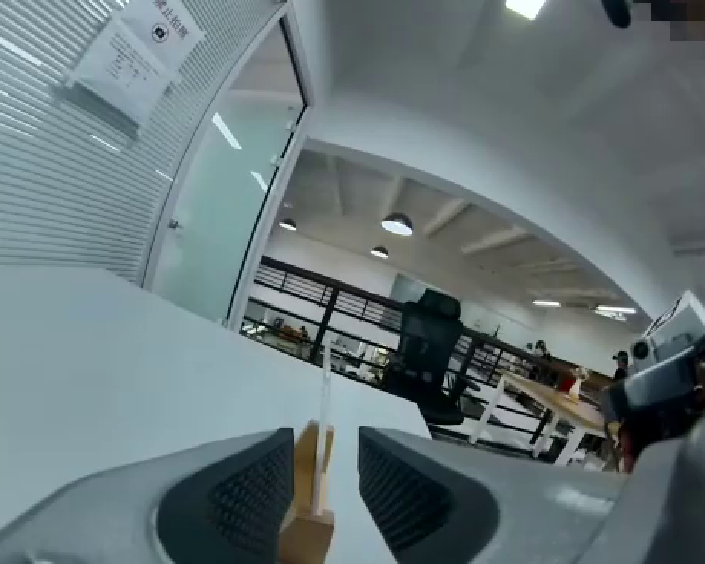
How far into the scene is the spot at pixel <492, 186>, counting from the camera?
Around 196.0 cm.

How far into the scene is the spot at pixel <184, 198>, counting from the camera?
Around 96.6 cm.

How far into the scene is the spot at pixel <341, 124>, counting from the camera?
Around 198.3 cm.

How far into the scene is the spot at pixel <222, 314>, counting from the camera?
Around 167.4 cm.

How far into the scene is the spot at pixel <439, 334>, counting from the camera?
Around 173.0 cm.

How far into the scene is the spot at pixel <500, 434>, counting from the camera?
Around 198.2 cm.

